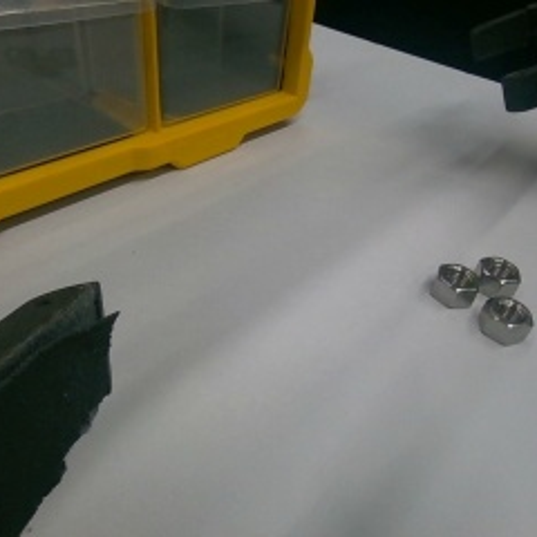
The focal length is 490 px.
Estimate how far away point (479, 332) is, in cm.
23.4
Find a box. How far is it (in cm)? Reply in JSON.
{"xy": [19, 83], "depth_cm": 21.9}
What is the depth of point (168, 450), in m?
0.17
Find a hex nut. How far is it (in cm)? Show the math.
Pixel: (500, 274)
Edge pixels: (479, 277), (520, 277)
Span in the image = 520 - 479 = 41 px
True span: about 2.1 cm
Depth = focal length * true span / span in the image = 490 * 2.1 / 41 = 25.1 cm
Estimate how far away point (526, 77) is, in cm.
28.3
